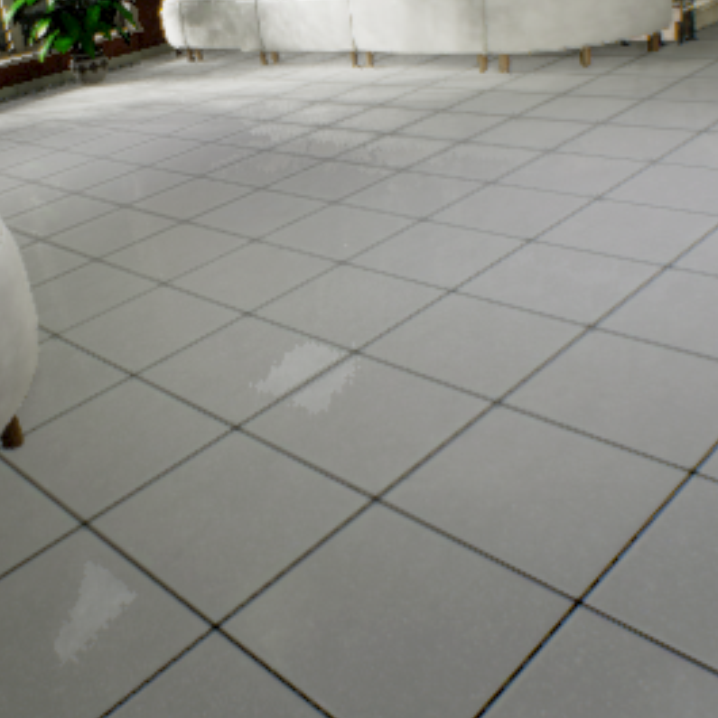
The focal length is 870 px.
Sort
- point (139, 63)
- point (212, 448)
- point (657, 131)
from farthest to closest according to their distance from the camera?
point (139, 63)
point (657, 131)
point (212, 448)

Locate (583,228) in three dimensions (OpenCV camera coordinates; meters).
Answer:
(0.83, -0.52, 3.43)

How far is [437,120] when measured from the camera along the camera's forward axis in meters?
5.03

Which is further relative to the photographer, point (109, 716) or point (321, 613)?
point (321, 613)

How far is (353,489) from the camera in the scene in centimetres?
218

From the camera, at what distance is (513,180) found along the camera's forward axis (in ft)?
13.1

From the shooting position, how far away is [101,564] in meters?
2.00

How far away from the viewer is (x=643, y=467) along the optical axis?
7.16 feet

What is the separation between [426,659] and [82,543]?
85 cm

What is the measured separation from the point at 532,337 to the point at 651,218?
3.40ft

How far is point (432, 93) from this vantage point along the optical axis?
564cm

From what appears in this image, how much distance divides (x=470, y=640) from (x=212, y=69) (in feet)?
22.0

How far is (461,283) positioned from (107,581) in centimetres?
166

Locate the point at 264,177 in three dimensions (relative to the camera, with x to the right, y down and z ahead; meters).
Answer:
(-0.51, -0.97, 4.43)

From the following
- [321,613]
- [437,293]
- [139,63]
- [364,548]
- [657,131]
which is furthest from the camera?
[139,63]

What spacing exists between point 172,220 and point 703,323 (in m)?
2.33

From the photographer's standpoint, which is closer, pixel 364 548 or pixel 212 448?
pixel 364 548

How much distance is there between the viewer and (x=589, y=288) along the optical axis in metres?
2.99

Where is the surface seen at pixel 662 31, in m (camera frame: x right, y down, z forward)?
(2.08, -2.33, 6.18)

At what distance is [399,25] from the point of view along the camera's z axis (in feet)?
20.3

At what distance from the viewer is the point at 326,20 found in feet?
21.7

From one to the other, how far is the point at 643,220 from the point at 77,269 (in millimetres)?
2276

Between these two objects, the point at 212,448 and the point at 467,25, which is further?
the point at 467,25
